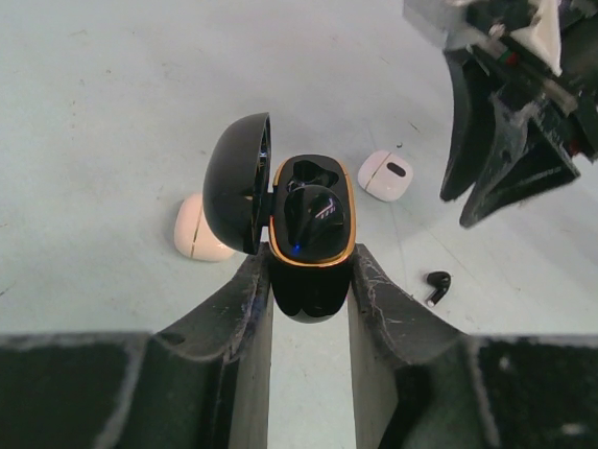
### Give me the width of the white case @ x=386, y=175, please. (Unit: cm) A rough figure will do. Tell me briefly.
In reality, the white case @ x=386, y=175 is 4 cm wide.

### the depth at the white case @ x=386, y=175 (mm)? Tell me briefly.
The distance between the lens and the white case @ x=386, y=175 is 396 mm.

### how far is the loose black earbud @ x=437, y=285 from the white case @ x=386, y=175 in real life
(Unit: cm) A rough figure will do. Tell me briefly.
From the white case @ x=386, y=175 to the loose black earbud @ x=437, y=285 it is 10 cm.

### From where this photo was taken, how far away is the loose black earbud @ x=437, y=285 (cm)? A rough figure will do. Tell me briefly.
The camera sees the loose black earbud @ x=437, y=285 at a depth of 35 cm.

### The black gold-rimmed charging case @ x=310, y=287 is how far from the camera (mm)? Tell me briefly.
In camera coordinates, the black gold-rimmed charging case @ x=310, y=287 has a depth of 113 mm.

